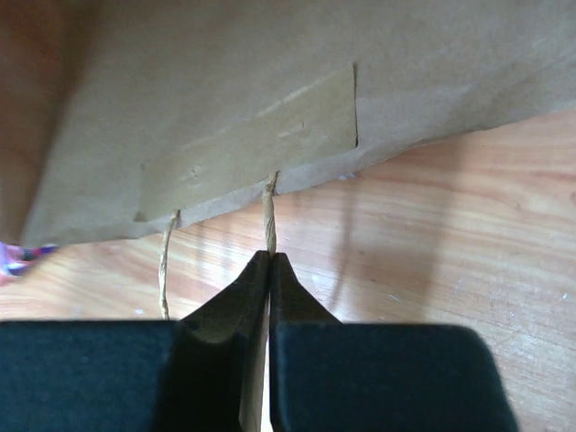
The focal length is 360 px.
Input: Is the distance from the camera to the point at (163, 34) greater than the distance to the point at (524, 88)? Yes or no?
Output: yes
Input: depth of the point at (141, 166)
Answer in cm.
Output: 23.5 centimetres
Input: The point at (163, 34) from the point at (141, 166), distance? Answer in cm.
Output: 8.8 centimetres
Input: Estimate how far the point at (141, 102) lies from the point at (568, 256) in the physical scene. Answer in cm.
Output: 25.2 centimetres
